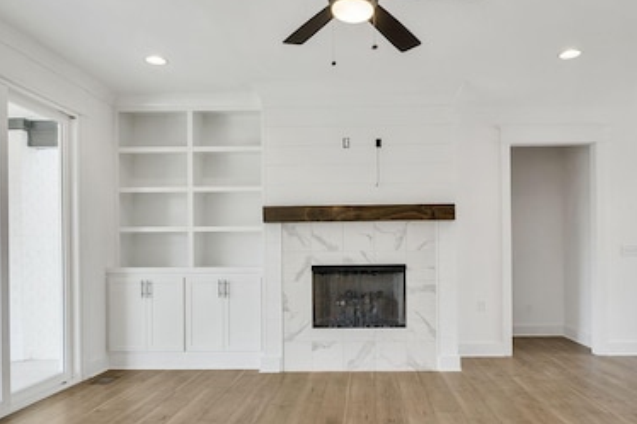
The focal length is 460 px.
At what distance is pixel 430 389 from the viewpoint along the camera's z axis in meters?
3.79

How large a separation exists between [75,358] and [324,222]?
2.59 m

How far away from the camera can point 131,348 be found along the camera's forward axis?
483cm

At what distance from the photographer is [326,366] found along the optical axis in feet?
14.8

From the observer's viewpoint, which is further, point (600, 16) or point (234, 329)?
point (234, 329)

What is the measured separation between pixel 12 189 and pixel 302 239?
236 cm

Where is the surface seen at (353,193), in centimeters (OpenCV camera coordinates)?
(37, -17, 467)

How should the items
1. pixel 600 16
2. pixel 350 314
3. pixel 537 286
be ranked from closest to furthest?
pixel 600 16
pixel 350 314
pixel 537 286

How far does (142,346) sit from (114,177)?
1.76 metres

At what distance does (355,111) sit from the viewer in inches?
185

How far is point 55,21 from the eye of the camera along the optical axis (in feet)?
11.8

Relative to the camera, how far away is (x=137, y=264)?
5315mm

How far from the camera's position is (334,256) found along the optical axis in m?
4.64

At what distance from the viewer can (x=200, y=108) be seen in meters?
5.09

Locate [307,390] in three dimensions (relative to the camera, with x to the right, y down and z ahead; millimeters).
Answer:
(-80, 1529, 3873)

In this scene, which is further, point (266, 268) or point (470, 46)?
point (266, 268)

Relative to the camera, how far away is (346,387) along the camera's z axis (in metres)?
3.93

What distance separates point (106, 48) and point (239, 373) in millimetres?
3051

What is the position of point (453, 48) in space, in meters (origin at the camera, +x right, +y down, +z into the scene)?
(1.09, -1.29, 3.70)

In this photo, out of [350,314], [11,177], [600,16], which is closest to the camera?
[600,16]

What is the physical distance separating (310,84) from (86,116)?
2.12 metres

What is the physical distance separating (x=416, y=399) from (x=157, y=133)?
3939 millimetres

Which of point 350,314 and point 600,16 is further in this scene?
point 350,314
